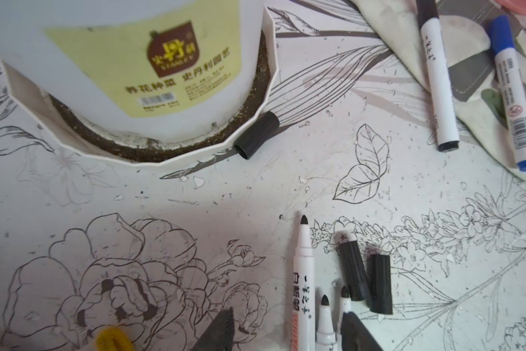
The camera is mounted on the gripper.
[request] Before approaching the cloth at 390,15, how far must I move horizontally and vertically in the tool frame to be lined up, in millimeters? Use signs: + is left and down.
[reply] -96, -132
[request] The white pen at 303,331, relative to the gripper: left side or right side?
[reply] right
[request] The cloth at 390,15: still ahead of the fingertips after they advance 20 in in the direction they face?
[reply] No.
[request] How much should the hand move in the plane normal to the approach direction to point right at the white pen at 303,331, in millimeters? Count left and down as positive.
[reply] -10, 36
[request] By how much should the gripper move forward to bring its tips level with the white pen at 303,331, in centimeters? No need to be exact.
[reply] 2
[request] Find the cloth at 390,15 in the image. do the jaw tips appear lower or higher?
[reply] Lower.
